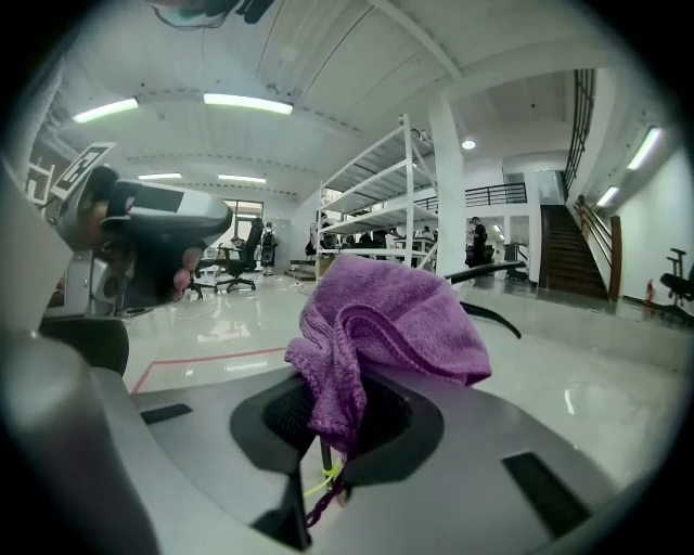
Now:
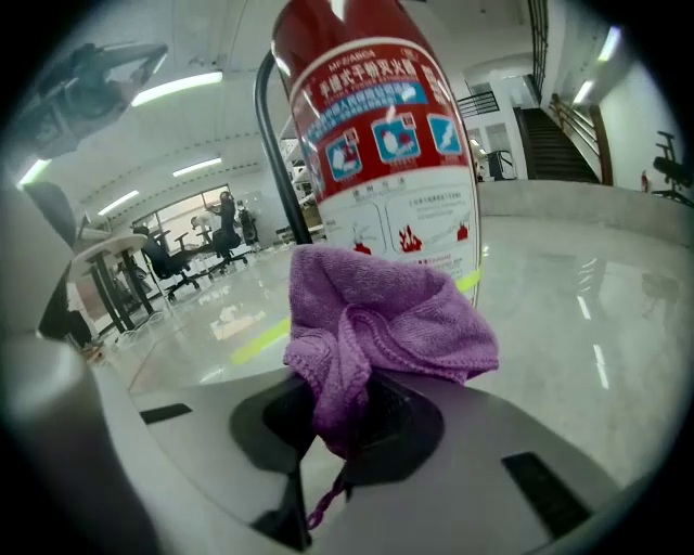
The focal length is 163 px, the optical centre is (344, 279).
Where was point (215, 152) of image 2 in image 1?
[262, 171]
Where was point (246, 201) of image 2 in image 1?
[275, 225]
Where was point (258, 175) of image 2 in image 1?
[293, 205]
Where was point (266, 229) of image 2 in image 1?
[283, 256]
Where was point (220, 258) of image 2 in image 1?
[230, 276]
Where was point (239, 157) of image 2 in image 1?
[281, 184]
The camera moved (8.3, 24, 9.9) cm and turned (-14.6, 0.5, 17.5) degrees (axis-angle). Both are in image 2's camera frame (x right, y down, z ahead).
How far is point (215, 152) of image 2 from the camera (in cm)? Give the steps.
Match in image 1: (262, 171)
Lens distortion: too large to triangulate
Estimated depth: about 275.8 cm
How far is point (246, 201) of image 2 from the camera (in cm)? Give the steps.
Match in image 1: (275, 225)
Lens distortion: too large to triangulate
Estimated depth: about 456.0 cm
